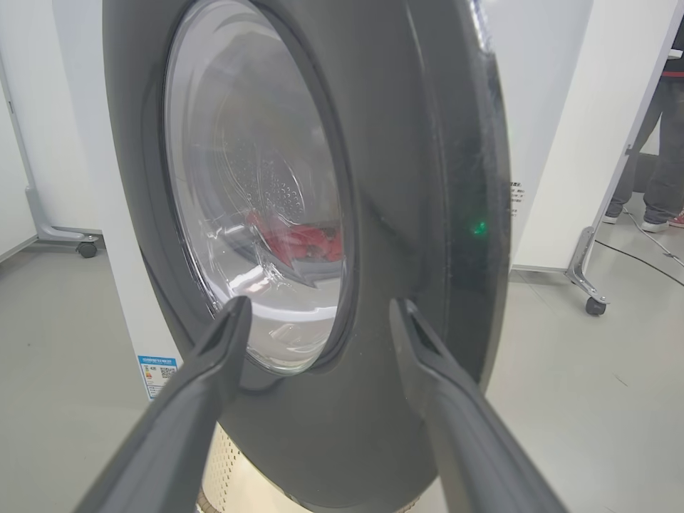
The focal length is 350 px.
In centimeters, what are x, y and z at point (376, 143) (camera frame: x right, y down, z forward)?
(1.2, -3.8, 12.0)

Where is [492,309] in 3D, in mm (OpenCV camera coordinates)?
(49, 18, 114)

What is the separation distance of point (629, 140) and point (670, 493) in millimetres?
887

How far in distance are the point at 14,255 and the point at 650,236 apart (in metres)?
2.718

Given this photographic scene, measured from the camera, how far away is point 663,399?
2.460 ft

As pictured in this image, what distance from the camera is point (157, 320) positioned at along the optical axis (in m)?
0.519

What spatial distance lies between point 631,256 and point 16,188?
7.581ft

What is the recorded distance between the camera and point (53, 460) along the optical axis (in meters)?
0.507

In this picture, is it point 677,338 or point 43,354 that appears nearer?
point 43,354

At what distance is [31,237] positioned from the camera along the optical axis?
3.478ft

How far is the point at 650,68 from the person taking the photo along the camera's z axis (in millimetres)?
909

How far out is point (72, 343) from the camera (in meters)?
0.752

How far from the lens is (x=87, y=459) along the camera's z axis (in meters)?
0.518

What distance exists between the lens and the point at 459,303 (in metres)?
0.115

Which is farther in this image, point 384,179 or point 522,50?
point 522,50

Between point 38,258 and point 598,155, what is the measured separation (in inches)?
69.59

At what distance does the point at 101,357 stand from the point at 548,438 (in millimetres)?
932

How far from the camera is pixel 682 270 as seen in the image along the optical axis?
1420 mm

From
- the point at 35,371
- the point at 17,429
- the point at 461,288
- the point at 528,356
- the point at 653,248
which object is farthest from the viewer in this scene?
the point at 653,248

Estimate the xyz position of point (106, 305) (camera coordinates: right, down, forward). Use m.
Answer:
(-0.631, 0.131, 0.891)

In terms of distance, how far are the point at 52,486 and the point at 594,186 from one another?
143.5 cm

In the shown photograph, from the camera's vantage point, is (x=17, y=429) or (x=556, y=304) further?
(x=556, y=304)

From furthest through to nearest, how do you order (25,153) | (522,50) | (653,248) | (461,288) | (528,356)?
(653,248), (25,153), (528,356), (522,50), (461,288)
